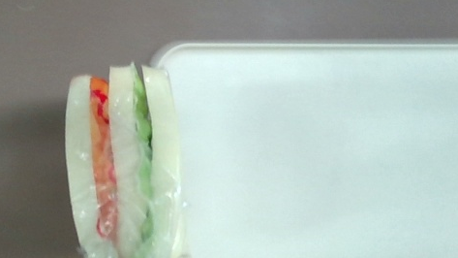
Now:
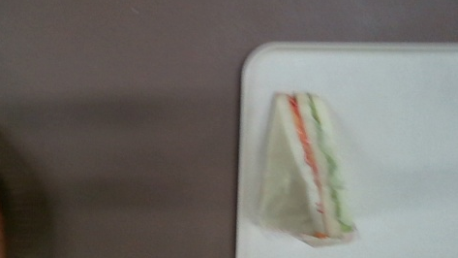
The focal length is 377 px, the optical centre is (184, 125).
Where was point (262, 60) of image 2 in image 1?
[171, 61]
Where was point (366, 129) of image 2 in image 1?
[281, 130]
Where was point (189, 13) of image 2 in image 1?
[89, 9]
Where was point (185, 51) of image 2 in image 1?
[86, 53]
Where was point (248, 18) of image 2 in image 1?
[154, 16]
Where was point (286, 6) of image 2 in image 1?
[194, 3]
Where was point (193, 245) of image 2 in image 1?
out of view
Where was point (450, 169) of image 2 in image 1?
[361, 166]
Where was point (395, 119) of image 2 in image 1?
[308, 119]
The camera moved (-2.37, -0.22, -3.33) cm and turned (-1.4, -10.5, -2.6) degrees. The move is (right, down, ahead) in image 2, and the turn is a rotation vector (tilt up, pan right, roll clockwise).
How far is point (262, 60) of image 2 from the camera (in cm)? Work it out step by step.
Match in image 1: (171, 61)
Lens distortion: small
With the camera's turn undone = (171, 61) rotated by (1.4, 10.5, 2.6) degrees = (244, 52)
Disparity in x = 244 − 262 = -18 px
Pixels from centre = 244 − 184 = 60 px
Depth = (focal length × move right − pixels from centre × move ahead) / disparity = (377 × (-2.37) − 60 × (-3.33)) / (-18) = (-893.49 − (-199.8)) / (-18) = -693.69 / (-18) = 38.5 cm
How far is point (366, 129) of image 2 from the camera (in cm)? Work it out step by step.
Match in image 1: (281, 130)
Lens distortion: small
With the camera's turn undone = (281, 130) rotated by (1.4, 10.5, 2.6) degrees = (359, 127)
Disparity in x = 359 − 366 = -7 px, too small to triangulate
Depth ≈ 38.6 cm
